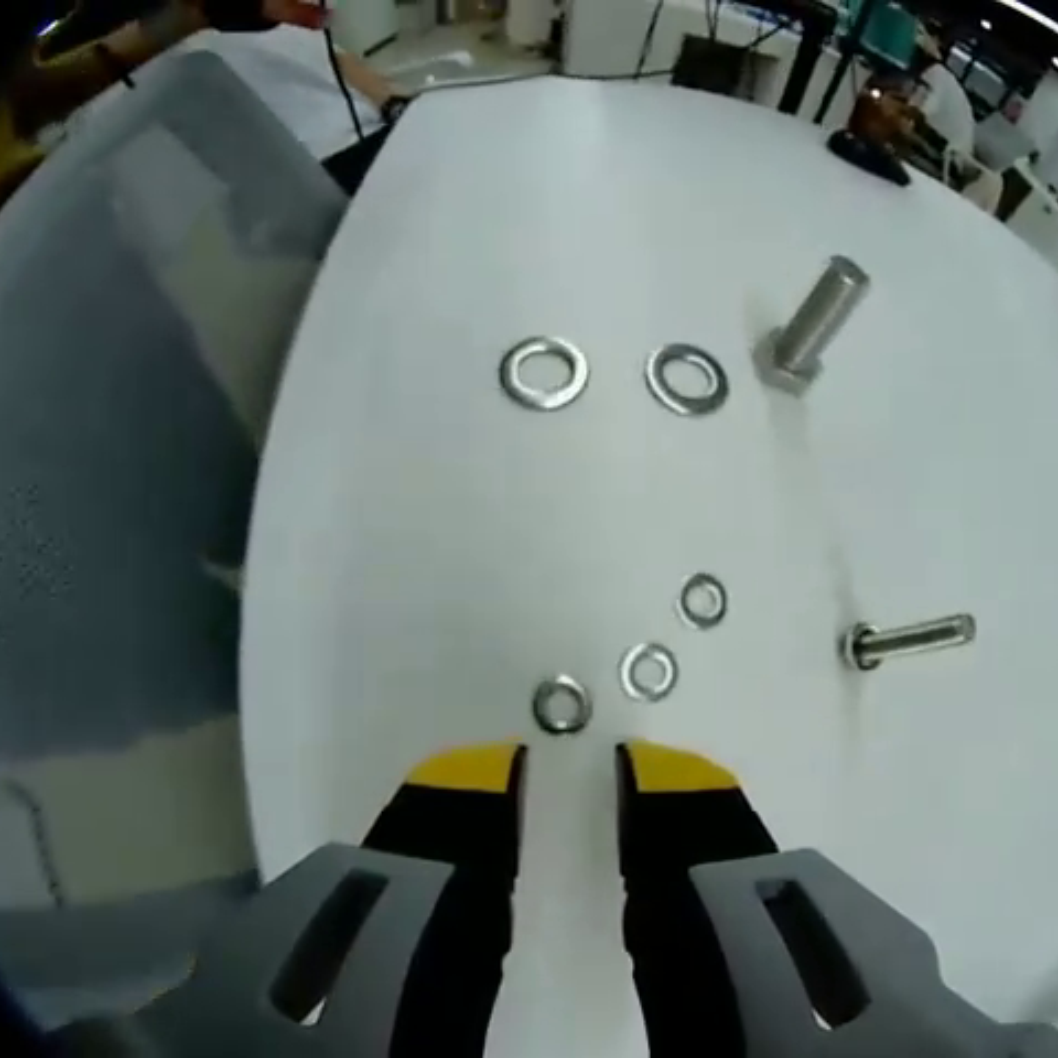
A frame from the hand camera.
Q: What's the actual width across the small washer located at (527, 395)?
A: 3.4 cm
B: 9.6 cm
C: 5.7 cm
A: A: 3.4 cm
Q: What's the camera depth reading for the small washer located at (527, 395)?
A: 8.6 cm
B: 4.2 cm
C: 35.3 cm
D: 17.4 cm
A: D: 17.4 cm
